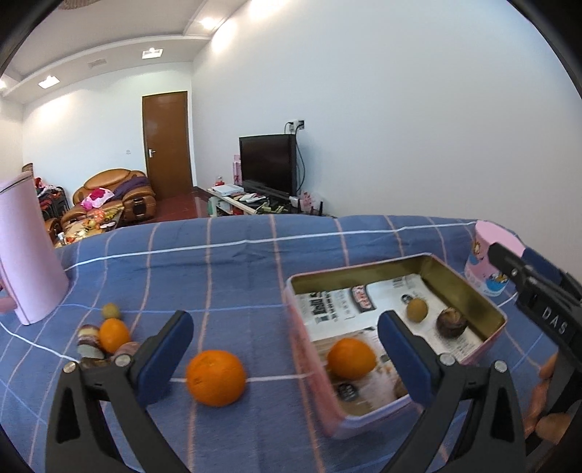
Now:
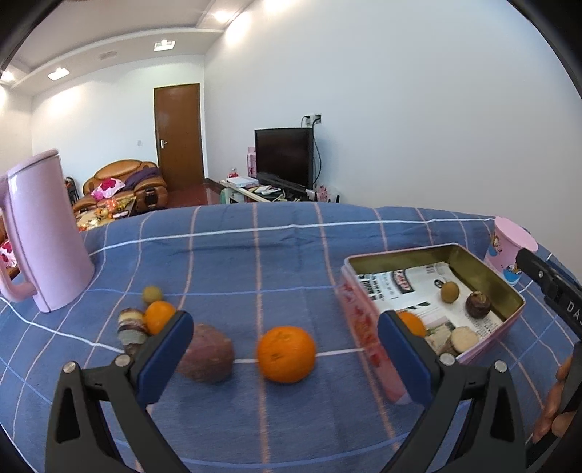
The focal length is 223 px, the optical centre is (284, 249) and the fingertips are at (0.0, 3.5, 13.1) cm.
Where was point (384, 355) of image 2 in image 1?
[318, 386]
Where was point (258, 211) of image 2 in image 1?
[212, 227]
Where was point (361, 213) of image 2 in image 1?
[320, 225]
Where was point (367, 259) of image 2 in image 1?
[320, 276]
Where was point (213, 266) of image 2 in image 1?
[167, 283]
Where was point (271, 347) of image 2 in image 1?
[195, 371]
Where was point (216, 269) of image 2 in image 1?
[170, 287]
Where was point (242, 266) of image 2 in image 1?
[194, 284]
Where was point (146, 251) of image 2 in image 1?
[111, 268]
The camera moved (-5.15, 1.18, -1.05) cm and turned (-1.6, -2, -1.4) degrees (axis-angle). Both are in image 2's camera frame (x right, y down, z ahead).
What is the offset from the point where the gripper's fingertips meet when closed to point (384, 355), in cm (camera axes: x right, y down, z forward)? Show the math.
In image 1: (318, 386)
Lens distortion: too large to triangulate
Depth by eye ≈ 14.3 cm
Right of the camera ≈ 7.6 cm
Down from the camera ≈ 8.1 cm
From the fingertips = (right, down, depth) - fingertips = (7.6, 8.1, 14.3) - (0.0, 3.5, 13.1) = (7.6, 4.6, 1.2) cm
Would the fingertips close on that exact spot? no
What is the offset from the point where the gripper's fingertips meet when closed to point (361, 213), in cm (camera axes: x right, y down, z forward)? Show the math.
In image 1: (320, 225)
Lens distortion: too large to triangulate
Depth by eye ≈ 30.8 cm
Right of the camera ≈ 11.1 cm
Down from the camera ≈ -5.1 cm
From the fingertips = (right, down, depth) - fingertips = (11.1, -5.1, 30.8) - (0.0, 3.5, 13.1) = (11.1, -8.6, 17.7) cm
Would the fingertips close on that exact spot? no
